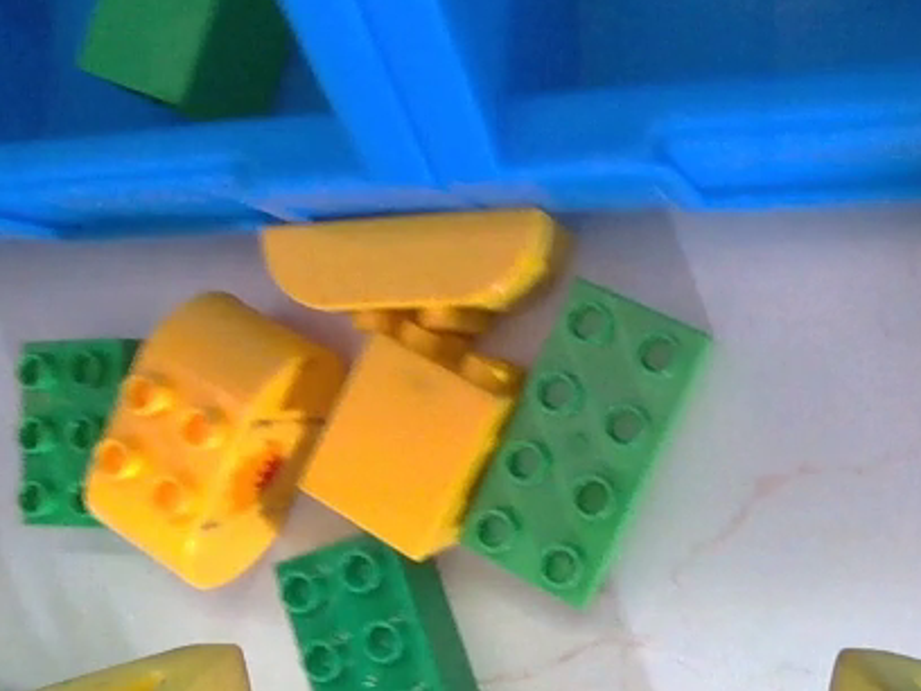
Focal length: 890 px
**Which word wrongly describes where the green lego near (384,658) is relative to the green brick near (606,387), right or left?**
right

**If you traced a finger across the picture starting from its right side, would it hit the green brick near (606,387) after the green lego near (384,658)?**
no

